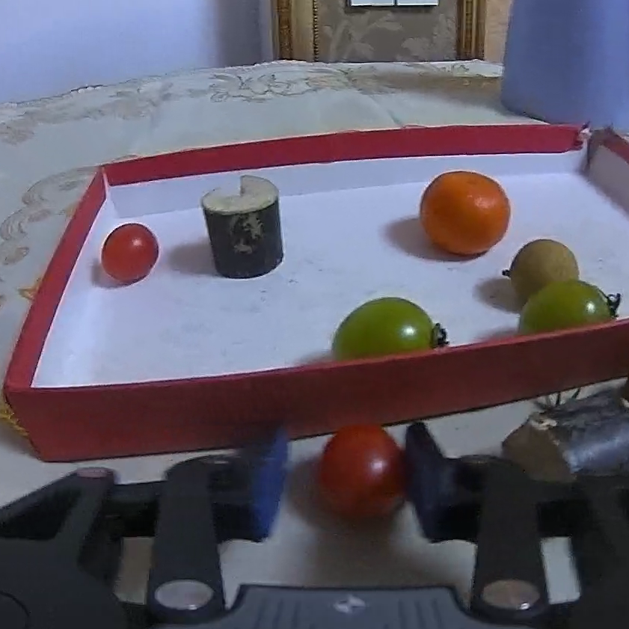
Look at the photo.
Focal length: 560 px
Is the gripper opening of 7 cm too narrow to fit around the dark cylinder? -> No
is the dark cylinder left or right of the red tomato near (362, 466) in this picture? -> left
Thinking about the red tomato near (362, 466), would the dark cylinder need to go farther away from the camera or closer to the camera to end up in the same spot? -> closer
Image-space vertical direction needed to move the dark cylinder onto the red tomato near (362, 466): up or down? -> down
